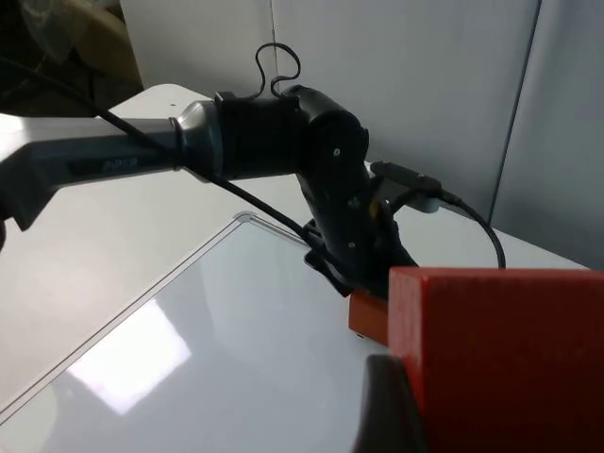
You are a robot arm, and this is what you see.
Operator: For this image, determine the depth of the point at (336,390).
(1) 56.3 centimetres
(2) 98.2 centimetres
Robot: (1)
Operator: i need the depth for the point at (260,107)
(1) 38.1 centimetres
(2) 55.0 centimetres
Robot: (1)
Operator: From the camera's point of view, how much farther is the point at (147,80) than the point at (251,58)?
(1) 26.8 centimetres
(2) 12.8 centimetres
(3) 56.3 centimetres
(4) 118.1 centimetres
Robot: (1)
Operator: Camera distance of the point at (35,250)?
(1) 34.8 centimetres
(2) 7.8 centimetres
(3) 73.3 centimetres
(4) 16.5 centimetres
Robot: (3)
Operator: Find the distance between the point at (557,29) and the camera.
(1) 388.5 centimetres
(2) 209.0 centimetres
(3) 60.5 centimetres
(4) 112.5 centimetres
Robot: (3)
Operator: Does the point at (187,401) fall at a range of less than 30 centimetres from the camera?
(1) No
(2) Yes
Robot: (1)
